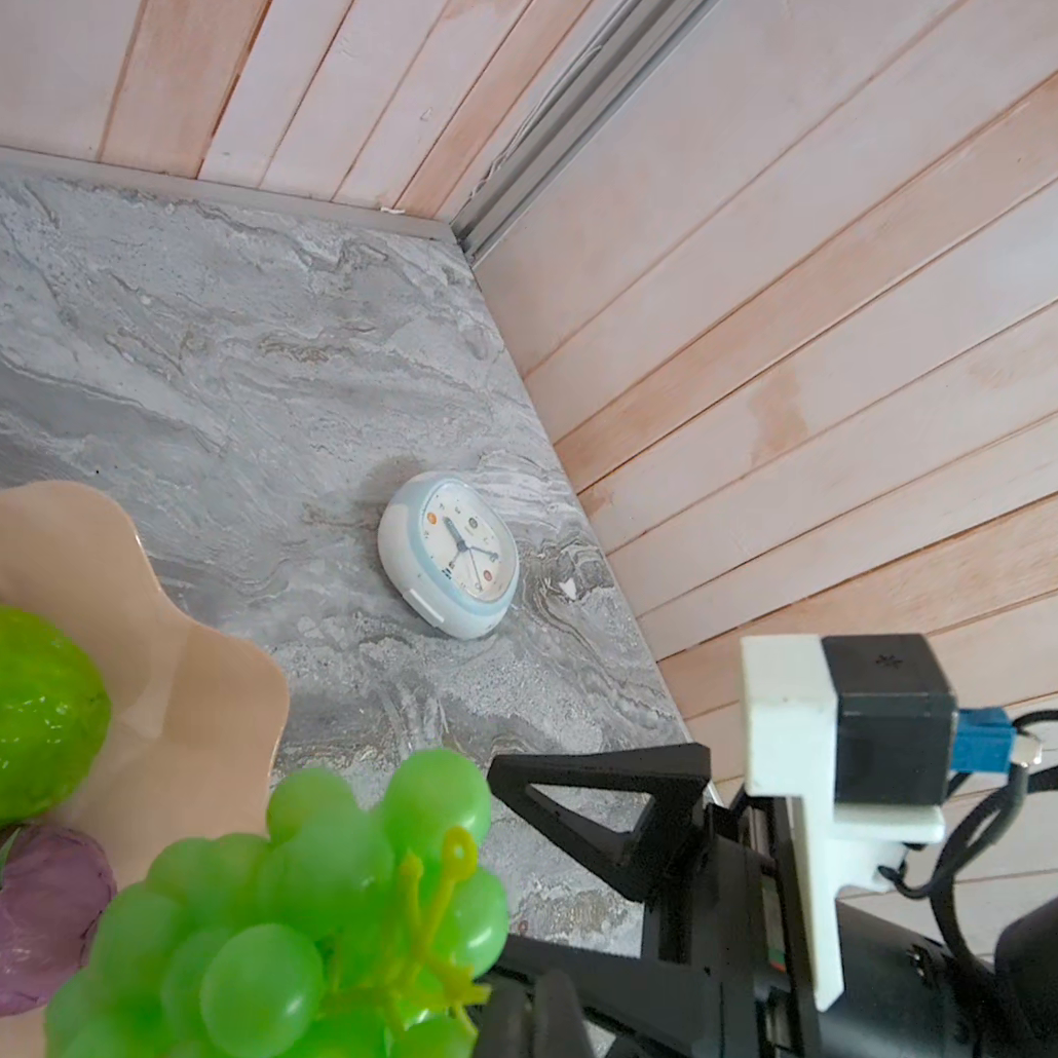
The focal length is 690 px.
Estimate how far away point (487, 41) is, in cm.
48.5
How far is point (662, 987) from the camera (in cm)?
17.0
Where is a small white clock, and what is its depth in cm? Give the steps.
Pixel: (453, 555)
Edges: (396, 490), (503, 621)
Size in pixels = sqrt((503 - 396)^2 + (621 - 490)^2) = 169 px
True size: about 10.4 cm
Depth = focal length * true size / size in pixels = 690 * 10.4 / 169 = 42.5 cm
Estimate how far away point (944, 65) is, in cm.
46.1
